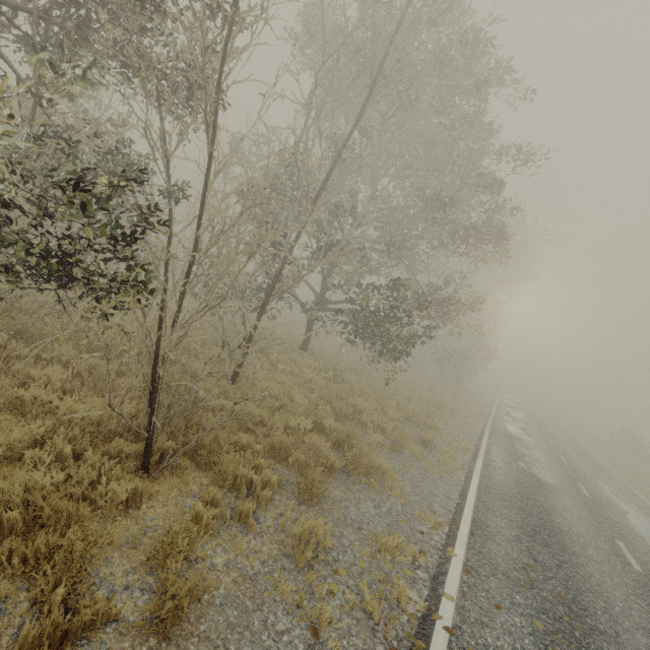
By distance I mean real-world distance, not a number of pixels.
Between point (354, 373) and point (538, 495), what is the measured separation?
935 centimetres

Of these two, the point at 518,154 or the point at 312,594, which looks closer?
the point at 312,594

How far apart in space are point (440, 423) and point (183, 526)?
13718 mm

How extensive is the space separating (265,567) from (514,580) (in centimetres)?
427

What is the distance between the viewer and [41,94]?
409cm

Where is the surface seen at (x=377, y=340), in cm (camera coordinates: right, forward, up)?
(199, 1234, -60)

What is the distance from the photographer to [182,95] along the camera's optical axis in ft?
20.8

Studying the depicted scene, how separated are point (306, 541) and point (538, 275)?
1196 inches

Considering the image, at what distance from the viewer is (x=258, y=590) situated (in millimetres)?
3680

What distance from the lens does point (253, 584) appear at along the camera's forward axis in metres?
3.73

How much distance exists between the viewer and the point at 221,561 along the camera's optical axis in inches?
152

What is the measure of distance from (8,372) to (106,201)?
12.5ft

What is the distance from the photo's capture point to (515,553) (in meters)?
6.20

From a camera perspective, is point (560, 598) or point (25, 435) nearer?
point (25, 435)

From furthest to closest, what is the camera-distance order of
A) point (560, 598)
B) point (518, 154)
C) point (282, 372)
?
point (518, 154) > point (282, 372) > point (560, 598)

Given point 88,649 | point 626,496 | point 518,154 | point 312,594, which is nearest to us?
point 88,649

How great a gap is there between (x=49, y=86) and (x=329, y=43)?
918 centimetres

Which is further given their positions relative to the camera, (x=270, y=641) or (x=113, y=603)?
(x=270, y=641)

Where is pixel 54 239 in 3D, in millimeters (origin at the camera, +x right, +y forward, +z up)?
(-4164, 5000, 1320)

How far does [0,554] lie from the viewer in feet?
9.73

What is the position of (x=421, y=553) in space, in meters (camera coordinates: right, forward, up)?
(1.60, 5.35, -3.75)

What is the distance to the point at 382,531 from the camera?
5.52 metres

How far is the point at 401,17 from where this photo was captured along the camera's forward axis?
329 inches
